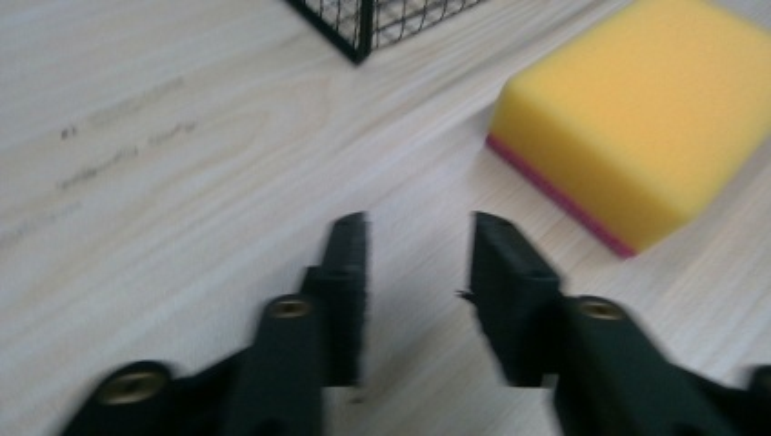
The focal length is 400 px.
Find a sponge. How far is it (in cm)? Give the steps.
Pixel: (639, 118)
Opposite edges: (571, 40), (730, 176)
Apparent size = √((730 - 571)² + (176 - 40)²) = 209 px
Physical size ≈ 7.2 cm
Depth = focal length · physical size / apparent size = 400 · 7.2 / 209 = 13.8 cm
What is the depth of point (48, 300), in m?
0.124
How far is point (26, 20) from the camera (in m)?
0.186
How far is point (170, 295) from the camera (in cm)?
12.6
